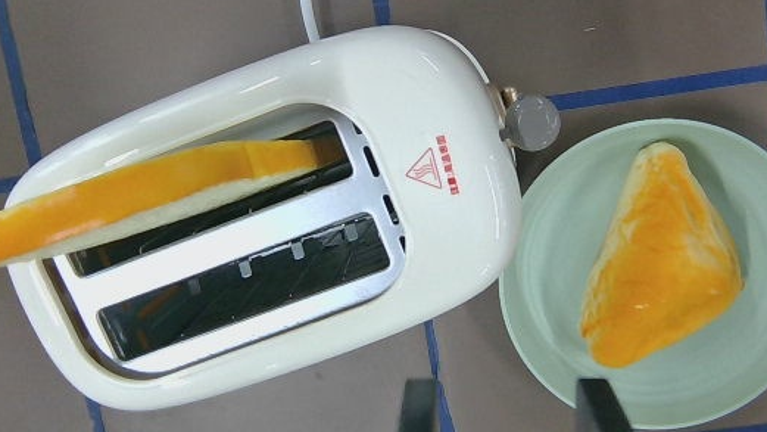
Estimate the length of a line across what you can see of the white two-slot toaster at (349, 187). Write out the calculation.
Real span ≈ 24.5 cm
Edge pixels: (26, 312), (552, 110)
Span in pixels = √((552 - 26)² + (312 - 110)²) = 563 px
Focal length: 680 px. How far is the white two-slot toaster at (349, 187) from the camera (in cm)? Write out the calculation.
Distance from the camera = focal length · real span / span in pixels = 680 · 24.5 / 563 = 29.6 cm
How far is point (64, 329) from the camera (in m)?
0.295
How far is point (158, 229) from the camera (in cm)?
29.7
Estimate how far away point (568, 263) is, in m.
0.445
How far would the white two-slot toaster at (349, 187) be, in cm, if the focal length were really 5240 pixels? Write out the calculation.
Distance from the camera = focal length · real span / span in pixels = 5240 · 24.5 / 563 = 228.0 cm
